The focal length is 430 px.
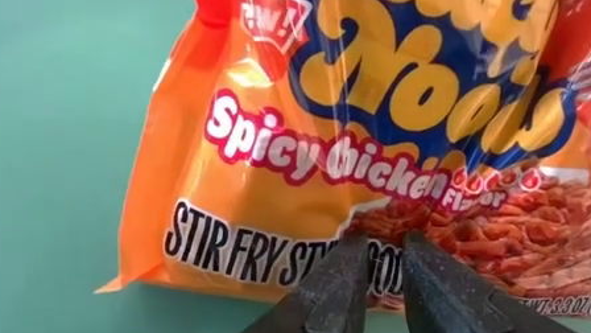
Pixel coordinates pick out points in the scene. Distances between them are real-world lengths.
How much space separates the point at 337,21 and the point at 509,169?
0.048 meters

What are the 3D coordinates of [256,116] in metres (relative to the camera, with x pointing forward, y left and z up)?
(0.083, 0.007, 0.009)

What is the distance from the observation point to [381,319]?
0.324 feet

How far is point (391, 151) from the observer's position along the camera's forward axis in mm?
85

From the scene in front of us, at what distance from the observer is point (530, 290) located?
0.095 metres

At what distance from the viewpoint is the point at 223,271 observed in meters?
0.091

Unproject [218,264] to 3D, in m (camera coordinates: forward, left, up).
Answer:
(0.090, 0.016, -0.020)

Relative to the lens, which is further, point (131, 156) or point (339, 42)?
point (131, 156)

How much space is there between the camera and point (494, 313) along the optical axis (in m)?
0.061

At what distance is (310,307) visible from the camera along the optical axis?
0.067 meters

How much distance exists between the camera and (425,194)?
90 millimetres

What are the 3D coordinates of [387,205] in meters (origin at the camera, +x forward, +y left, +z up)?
(0.091, -0.020, -0.008)

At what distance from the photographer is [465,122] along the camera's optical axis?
0.084 metres

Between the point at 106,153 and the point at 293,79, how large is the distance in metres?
0.050

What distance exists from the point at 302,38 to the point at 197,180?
0.035 meters

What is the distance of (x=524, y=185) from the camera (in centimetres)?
8.8

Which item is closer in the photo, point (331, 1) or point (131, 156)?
point (331, 1)

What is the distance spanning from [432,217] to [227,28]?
60 millimetres

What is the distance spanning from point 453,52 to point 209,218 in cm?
5.8

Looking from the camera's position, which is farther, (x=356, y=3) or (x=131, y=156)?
(x=131, y=156)
